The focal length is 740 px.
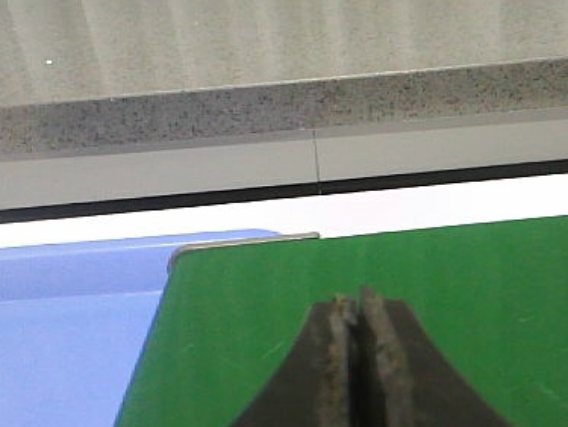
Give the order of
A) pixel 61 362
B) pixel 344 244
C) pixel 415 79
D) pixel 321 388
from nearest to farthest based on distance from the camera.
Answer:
1. pixel 321 388
2. pixel 344 244
3. pixel 61 362
4. pixel 415 79

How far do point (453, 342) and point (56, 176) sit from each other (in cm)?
38.1

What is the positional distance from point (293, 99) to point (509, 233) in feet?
0.762

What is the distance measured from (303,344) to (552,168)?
0.507m

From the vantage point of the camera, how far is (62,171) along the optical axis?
1.902 ft

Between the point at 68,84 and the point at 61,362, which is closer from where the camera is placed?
the point at 61,362

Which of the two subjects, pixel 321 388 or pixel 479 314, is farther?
pixel 479 314

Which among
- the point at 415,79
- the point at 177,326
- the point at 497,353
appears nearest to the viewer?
the point at 497,353

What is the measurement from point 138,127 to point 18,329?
172 mm

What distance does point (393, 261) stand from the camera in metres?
0.351

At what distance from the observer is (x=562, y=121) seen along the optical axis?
544 millimetres

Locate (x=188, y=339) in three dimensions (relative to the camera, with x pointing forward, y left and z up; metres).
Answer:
(0.325, 0.040, -0.054)

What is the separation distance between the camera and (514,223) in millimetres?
364

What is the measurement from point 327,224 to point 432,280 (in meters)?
0.194

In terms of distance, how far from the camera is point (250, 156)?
0.569 meters

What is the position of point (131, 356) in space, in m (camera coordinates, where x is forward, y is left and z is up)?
(0.416, 0.082, -0.077)

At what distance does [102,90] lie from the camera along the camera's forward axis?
56.6cm

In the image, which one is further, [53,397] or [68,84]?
[68,84]

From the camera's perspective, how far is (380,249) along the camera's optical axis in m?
0.362

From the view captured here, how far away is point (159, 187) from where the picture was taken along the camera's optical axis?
58.5 cm

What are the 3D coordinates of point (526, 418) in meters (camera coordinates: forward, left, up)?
(0.255, -0.084, -0.071)

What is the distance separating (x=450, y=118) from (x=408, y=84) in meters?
0.044

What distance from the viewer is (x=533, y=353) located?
11.10 inches
